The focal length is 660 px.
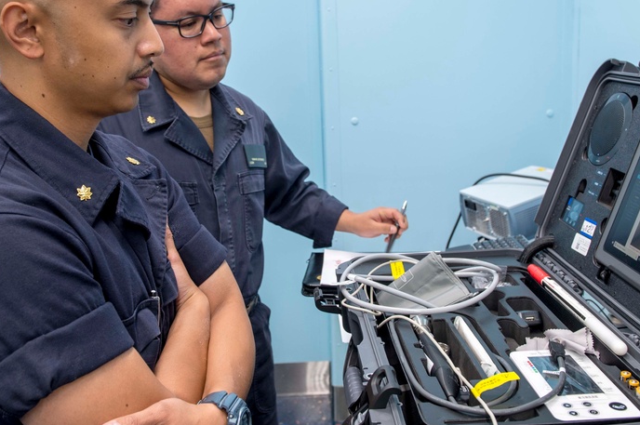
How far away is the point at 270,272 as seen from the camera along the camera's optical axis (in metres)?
2.83

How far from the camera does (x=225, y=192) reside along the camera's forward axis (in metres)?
1.74

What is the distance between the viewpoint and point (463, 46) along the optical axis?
2.31 metres

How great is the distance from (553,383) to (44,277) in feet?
2.17

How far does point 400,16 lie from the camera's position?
90.7 inches

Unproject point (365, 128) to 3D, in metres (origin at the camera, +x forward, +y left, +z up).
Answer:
(2.40, -0.17, 0.31)

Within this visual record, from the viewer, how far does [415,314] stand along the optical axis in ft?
3.58

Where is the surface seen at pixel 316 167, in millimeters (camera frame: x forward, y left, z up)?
(2714, 12, 184)

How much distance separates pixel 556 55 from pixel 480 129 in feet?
1.22

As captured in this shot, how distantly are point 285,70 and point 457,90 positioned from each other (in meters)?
0.70

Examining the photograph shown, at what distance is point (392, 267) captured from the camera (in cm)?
130

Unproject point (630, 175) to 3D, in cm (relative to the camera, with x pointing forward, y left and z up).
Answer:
(112, -54, 6)

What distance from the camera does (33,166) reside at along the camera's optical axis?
0.91m

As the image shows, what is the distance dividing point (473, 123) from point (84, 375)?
72.3 inches

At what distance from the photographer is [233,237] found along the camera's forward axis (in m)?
1.75

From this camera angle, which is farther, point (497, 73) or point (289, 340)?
point (289, 340)

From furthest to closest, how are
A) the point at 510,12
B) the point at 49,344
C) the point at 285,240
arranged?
1. the point at 285,240
2. the point at 510,12
3. the point at 49,344

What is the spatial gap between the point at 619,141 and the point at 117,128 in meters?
1.18

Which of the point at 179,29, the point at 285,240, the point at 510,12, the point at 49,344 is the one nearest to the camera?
the point at 49,344

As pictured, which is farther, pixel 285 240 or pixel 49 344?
pixel 285 240

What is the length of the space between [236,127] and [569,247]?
936 mm

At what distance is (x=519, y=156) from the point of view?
2.40 meters
